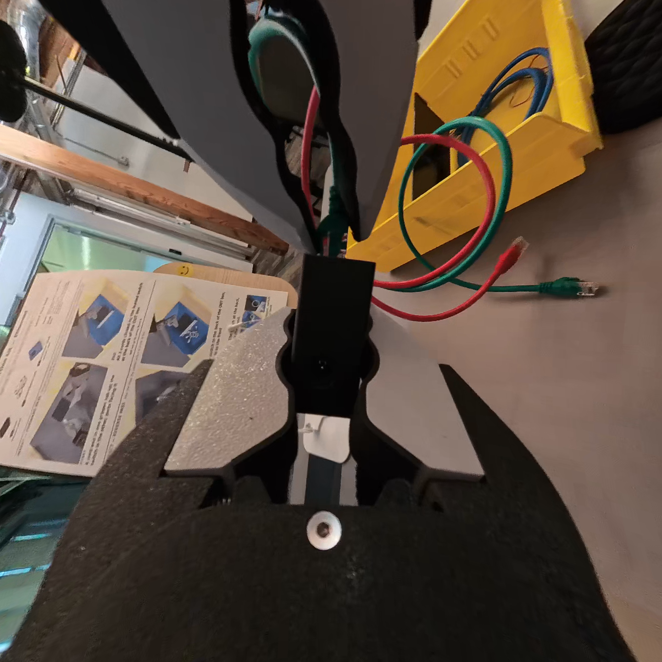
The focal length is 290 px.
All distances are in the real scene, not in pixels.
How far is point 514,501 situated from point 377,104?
10.2 cm

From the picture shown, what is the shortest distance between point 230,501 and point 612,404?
28.3cm

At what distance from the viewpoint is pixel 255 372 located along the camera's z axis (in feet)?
0.291

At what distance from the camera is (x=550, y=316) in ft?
0.875

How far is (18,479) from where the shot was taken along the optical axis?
4546 millimetres

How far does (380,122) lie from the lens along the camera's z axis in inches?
3.21

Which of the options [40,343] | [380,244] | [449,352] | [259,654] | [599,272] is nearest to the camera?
[259,654]

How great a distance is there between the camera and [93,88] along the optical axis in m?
4.238

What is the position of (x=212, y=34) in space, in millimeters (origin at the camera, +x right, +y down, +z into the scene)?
(-27, -67, 64)

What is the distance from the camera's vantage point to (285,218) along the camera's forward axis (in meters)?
0.094

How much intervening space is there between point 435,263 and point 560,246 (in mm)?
146

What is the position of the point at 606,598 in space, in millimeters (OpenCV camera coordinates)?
(191, 185, 201)

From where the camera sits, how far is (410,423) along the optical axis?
7.4 centimetres

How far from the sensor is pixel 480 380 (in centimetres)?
31.0

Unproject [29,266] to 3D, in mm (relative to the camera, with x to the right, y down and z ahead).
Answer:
(-3237, -692, 3029)

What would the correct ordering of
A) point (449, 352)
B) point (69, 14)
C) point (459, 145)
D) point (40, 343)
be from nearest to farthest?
point (69, 14)
point (459, 145)
point (449, 352)
point (40, 343)

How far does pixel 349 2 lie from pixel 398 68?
18 millimetres

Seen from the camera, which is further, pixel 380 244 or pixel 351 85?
pixel 380 244

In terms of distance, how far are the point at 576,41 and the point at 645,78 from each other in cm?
7.3

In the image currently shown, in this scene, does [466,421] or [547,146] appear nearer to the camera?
[466,421]

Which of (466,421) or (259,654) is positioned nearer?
(259,654)

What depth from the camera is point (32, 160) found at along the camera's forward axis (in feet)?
7.184

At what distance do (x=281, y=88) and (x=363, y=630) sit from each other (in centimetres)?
165.7
